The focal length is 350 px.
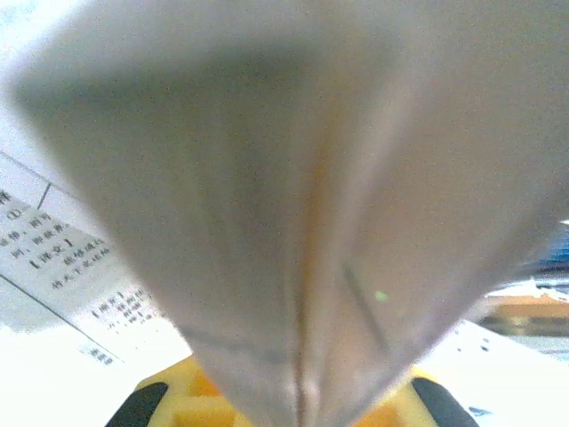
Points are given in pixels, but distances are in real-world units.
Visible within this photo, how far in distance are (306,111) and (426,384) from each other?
0.606ft

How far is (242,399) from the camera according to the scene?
62mm

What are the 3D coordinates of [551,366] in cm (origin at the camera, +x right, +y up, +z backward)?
(26.7, -15.4, -34.6)

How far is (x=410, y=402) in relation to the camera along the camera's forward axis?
0.188ft

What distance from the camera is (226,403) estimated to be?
60 mm

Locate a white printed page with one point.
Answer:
[62, 258]

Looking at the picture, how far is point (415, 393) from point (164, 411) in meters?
0.042

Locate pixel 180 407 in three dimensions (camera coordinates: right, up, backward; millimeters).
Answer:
(-17, -32, -57)

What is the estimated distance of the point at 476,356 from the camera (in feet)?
1.184

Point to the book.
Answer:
(293, 196)

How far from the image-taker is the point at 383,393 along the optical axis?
0.201 feet

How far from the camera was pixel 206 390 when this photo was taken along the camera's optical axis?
0.209 feet

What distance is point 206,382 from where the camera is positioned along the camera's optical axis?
0.067 meters

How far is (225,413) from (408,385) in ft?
0.108

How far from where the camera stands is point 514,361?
1.154 ft
